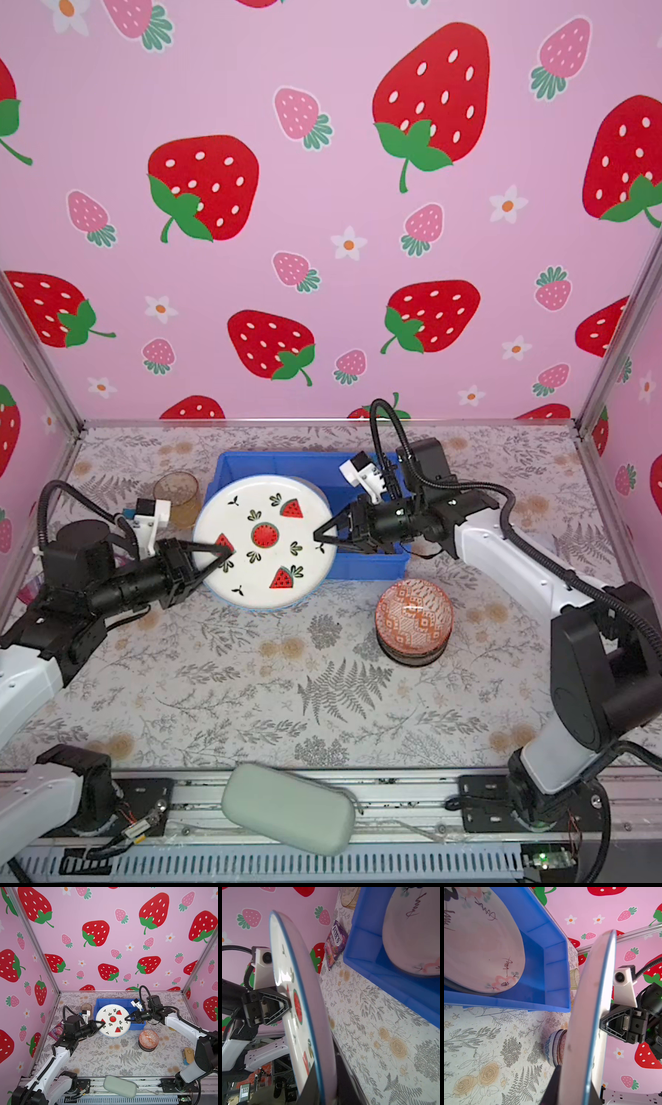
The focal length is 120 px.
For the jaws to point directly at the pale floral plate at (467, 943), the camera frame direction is up.
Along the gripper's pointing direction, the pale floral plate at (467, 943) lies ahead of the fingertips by 16.4 cm.
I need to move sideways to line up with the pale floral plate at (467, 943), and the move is 17.0 cm to the left.
